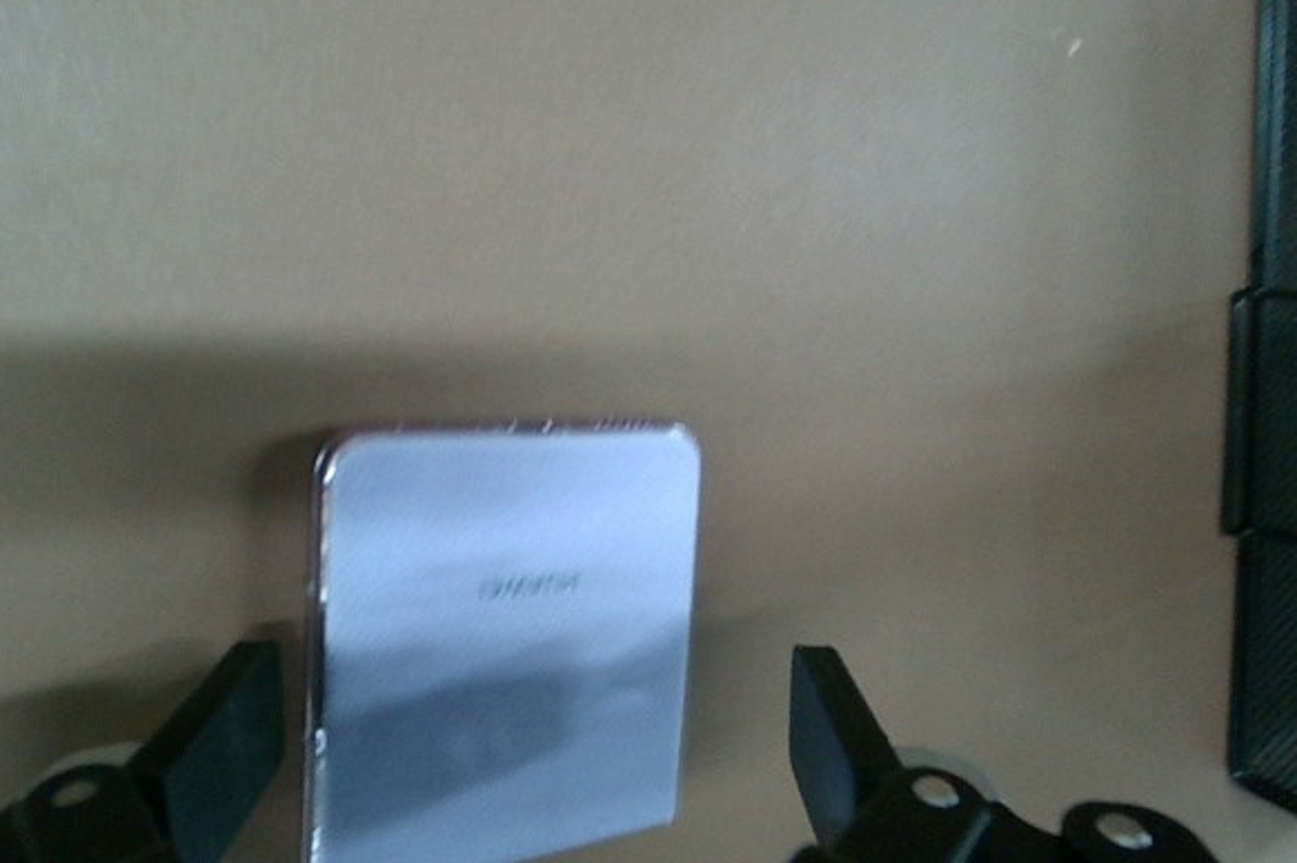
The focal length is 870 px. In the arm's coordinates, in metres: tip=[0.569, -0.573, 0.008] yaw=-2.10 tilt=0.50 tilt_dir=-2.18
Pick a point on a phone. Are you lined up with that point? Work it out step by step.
Phone: at (503, 590)
Spot straight below the gripper: (538, 664)
Gap right in the picture ~ -0.010 m
Gap up in the picture ~ 0.022 m
Picture right, in the arm's axes = (cos(yaw), sin(yaw)) = (cos(-2.10), sin(-2.10)) = (-0.505, -0.863)
Picture up, in the arm's axes = (-sin(yaw), cos(yaw)) = (0.863, -0.505)
Move = gap right * picture right + gap up * picture up = -0.010 * (-0.505, -0.863) + 0.022 * (0.863, -0.505) = (0.024, -0.002) m
Target = tip + move = (0.569, -0.573) + (0.024, -0.002) = (0.593, -0.575) m
Distance to move = sqrt(0.024**2 + (-0.002)**2) = 0.024 m
Lined up (within 0.02 m)? 0.024 >= 0.02, so no
